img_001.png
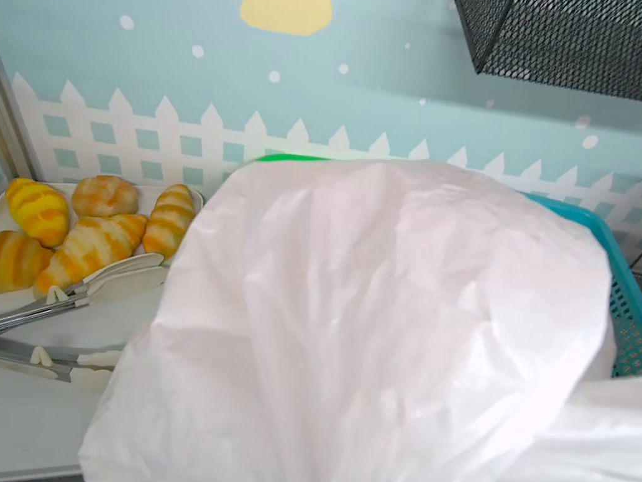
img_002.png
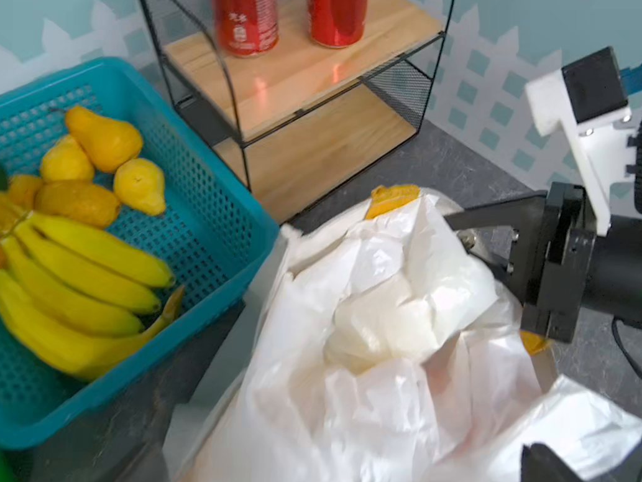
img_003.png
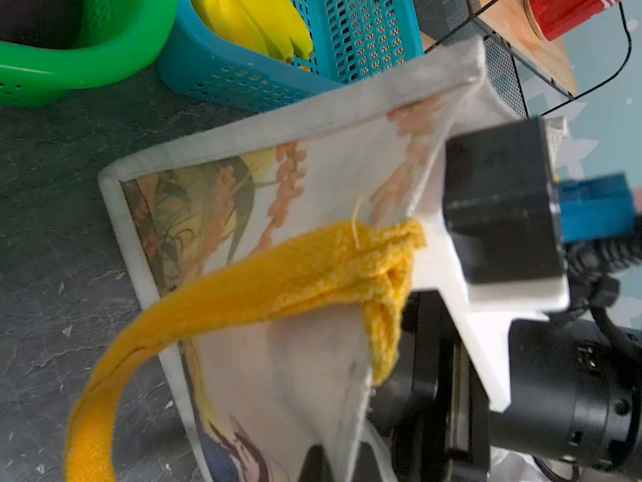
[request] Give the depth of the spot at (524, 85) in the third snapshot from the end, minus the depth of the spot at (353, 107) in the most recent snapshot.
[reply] 41.3 cm
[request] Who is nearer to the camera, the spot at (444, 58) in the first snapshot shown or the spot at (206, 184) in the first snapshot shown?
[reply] the spot at (444, 58) in the first snapshot shown
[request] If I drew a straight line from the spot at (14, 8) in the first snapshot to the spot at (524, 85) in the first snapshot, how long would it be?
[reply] approx. 63.0 cm
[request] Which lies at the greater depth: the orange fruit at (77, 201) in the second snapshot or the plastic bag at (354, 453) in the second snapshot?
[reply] the orange fruit
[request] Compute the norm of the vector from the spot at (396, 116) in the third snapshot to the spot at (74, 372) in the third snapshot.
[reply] approx. 23.9 cm
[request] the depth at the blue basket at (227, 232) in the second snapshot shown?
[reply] approx. 47.7 cm
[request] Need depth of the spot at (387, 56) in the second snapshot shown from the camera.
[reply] approx. 45.6 cm
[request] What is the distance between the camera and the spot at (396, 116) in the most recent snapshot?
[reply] approx. 11.6 cm
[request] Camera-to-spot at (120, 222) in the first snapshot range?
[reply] approx. 55.8 cm
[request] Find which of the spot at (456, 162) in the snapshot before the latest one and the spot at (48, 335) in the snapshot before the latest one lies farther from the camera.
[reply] the spot at (456, 162) in the snapshot before the latest one
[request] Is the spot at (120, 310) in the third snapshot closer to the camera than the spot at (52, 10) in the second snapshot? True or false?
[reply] true
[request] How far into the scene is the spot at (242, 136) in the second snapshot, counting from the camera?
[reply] approx. 38.4 cm
